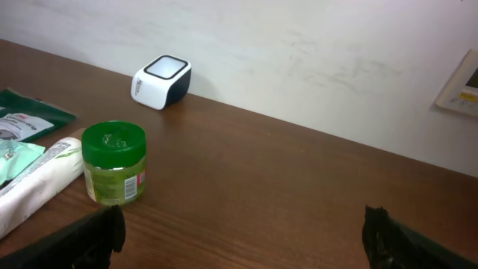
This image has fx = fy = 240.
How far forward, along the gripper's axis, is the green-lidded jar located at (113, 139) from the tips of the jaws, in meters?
About 0.167 m
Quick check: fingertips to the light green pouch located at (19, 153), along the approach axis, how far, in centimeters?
About 16.3 cm
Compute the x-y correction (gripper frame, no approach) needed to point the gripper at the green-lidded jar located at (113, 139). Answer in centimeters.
13.7 cm left, 4.5 cm down
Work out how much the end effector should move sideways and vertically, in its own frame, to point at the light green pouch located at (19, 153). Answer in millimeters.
246 mm left, 61 mm down
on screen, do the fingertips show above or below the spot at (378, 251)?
Above
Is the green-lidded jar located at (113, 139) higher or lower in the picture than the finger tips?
Higher
